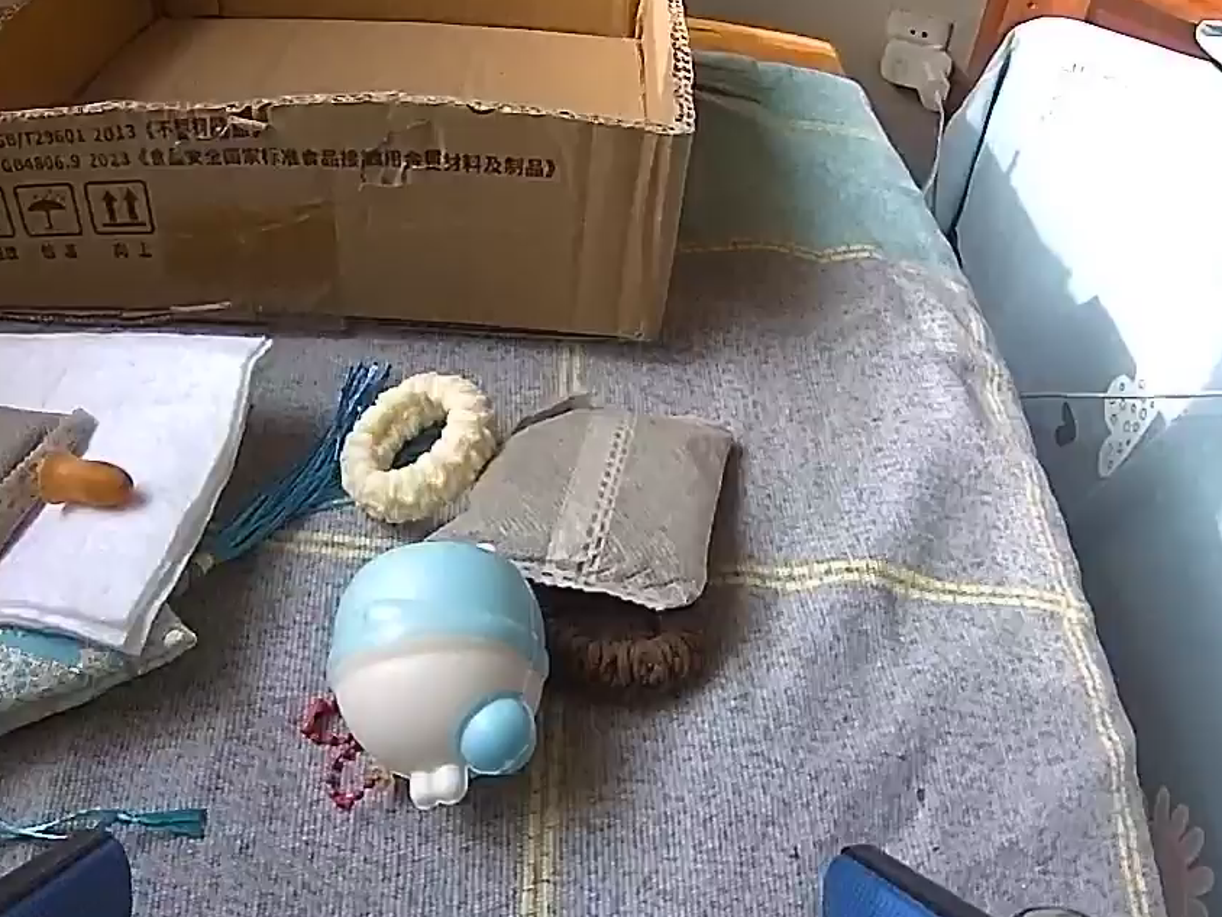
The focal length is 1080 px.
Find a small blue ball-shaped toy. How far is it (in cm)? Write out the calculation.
Location: (440, 652)
Edges: (387, 554), (497, 774)
Apparent span = √((497 − 387)² + (774 − 554)²) = 246 px
Real span ≈ 5.0 cm
Depth = focal length × real span ÷ apparent span = 1080 × 5.0 ÷ 246 = 22.0 cm
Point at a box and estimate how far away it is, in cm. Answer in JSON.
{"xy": [319, 109], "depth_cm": 26.5}
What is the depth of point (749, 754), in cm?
23.4
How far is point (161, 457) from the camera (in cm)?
26.1
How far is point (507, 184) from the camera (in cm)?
28.0
